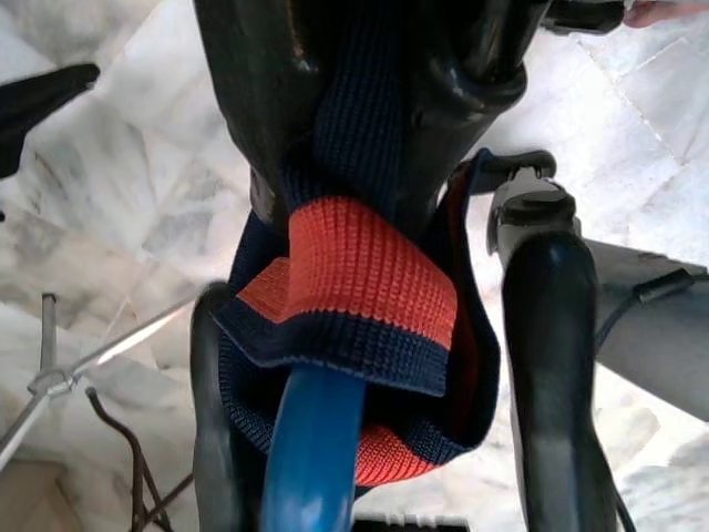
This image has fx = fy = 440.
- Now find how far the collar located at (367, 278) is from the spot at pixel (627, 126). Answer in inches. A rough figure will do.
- 33 inches
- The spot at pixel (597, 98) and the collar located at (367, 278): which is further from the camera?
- the spot at pixel (597, 98)
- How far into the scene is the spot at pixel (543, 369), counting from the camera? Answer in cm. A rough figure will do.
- 10 centimetres
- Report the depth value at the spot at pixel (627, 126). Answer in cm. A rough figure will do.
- 72 centimetres
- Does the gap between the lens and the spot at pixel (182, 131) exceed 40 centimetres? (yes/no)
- yes
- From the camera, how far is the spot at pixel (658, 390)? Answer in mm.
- 245 millimetres
